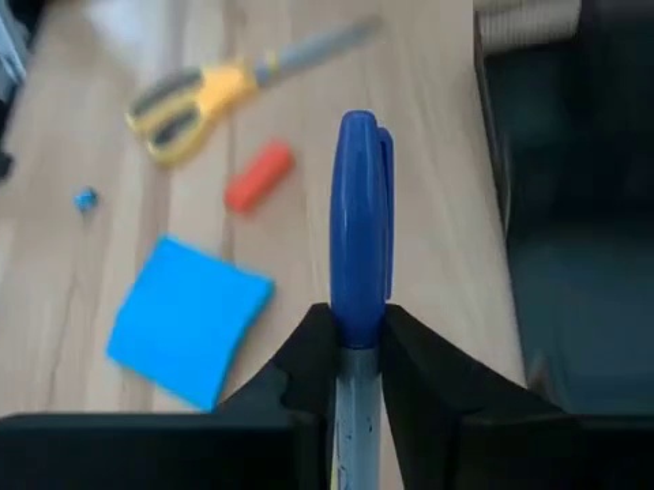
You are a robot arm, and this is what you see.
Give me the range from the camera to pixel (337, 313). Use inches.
~3.8 in
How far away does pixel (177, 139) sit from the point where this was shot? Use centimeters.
~29.8 cm
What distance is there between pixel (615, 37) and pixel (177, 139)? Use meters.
~0.258 m
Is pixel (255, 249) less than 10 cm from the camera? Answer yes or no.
no
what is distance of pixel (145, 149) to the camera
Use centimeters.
~31.3 cm
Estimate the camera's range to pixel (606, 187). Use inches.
~7.6 in
